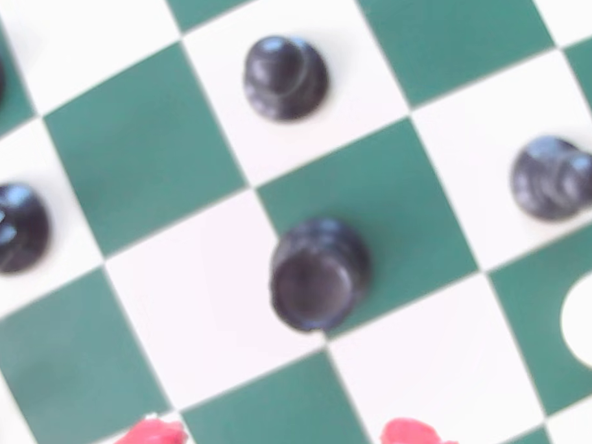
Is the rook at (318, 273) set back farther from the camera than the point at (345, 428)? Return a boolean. False
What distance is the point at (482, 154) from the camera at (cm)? 16.8
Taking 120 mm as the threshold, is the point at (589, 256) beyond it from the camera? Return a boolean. True
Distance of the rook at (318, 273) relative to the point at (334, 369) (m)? 0.040
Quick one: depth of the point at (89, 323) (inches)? 7.0
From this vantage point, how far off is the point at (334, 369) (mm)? 173
